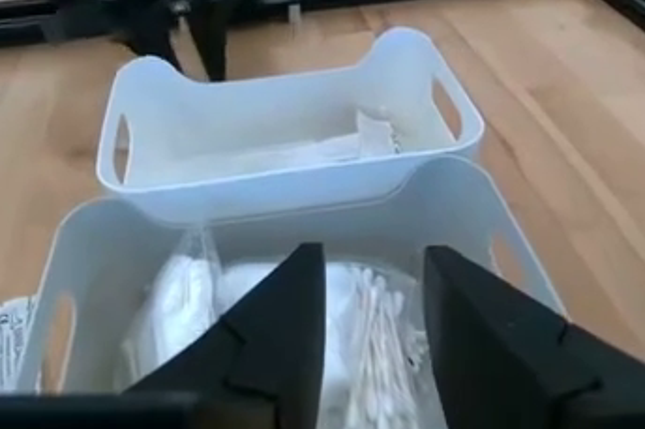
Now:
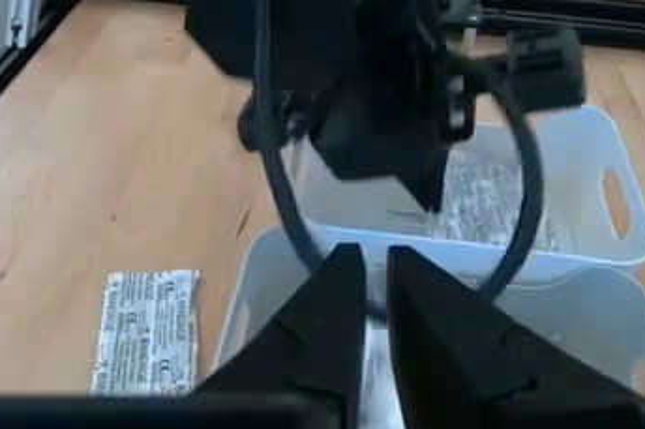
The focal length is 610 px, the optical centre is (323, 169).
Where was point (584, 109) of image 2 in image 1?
[397, 31]
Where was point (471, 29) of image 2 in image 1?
[294, 5]
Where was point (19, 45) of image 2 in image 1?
out of view
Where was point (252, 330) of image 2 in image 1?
[82, 323]
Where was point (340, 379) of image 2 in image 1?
on the gripper
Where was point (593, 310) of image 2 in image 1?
[443, 207]
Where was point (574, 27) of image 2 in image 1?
out of view
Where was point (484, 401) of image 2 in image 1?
on the gripper
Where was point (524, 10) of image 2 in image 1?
out of view
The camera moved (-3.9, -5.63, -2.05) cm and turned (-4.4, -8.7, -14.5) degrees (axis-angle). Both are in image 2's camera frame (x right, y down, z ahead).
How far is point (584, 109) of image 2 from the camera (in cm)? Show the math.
Same point in image 1: (397, 31)
Lens distortion: small
With the camera's turn undone = (397, 31) rotated by (4.4, 8.7, 14.5) degrees = (536, 12)
Disparity in y = 12 - 109 = -97 px
Pixels from centre = 12 - 169 = -157 px
Depth = (focal length * move down - pixels from centre * move ahead) / disparity = (610 * (-5.63) - (-157) * (-2.05)) / (-97) = (-3434.3 - 321.85) / (-97) = -3756.15 / (-97) = 38.7 cm
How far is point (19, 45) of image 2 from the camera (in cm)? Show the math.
Same point in image 1: out of view, so can't triangulate
Estimated depth ~ 55.6 cm
